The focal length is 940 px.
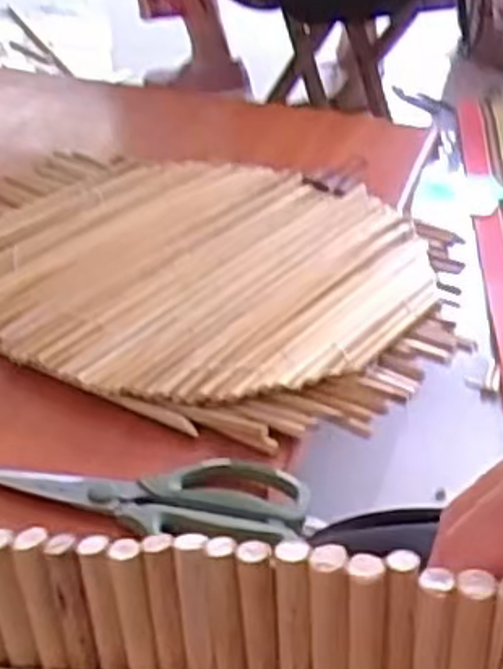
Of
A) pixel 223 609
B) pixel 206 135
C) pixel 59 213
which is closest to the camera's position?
pixel 223 609

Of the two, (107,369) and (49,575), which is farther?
(107,369)

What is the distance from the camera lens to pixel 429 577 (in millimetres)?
173

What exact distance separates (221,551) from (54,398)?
46.8 cm

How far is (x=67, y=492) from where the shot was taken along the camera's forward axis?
0.546 m

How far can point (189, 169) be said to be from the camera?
84.7cm

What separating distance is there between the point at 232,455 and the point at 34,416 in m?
0.133

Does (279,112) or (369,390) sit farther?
(279,112)

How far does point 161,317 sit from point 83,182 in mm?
210

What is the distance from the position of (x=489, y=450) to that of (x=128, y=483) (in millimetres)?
587

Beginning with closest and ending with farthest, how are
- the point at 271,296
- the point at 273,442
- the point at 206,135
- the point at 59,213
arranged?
the point at 273,442
the point at 271,296
the point at 59,213
the point at 206,135

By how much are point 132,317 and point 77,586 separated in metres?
0.491

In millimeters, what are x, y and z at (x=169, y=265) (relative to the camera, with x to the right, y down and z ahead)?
(-63, -52, 725)

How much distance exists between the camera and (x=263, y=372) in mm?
618

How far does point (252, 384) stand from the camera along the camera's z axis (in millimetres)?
609

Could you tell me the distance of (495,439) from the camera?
1.032m

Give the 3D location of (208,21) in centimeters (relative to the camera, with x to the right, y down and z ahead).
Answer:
(-6.4, -46.3, 142.4)

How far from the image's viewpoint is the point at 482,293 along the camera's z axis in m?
1.061

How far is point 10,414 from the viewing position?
2.005ft

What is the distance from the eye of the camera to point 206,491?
54.1cm

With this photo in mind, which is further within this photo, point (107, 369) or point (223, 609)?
point (107, 369)

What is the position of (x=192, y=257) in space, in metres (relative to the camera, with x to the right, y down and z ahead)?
(-0.046, -0.060, 0.736)

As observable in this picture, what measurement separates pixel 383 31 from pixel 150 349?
0.912 metres
